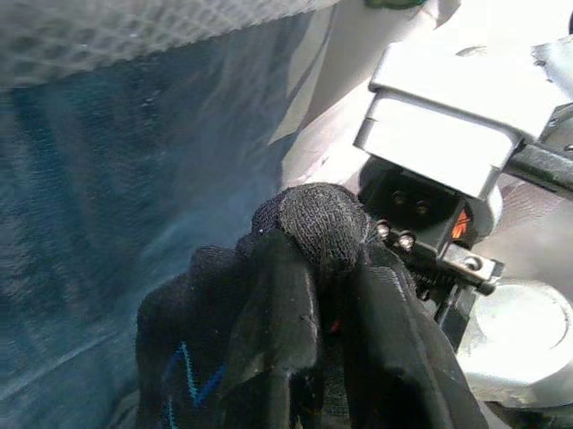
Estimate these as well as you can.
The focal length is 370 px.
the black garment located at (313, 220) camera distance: 8 centimetres
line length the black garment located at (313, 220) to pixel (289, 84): 25 centimetres
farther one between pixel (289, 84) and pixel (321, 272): Pixel (289, 84)
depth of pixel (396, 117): 10 centimetres
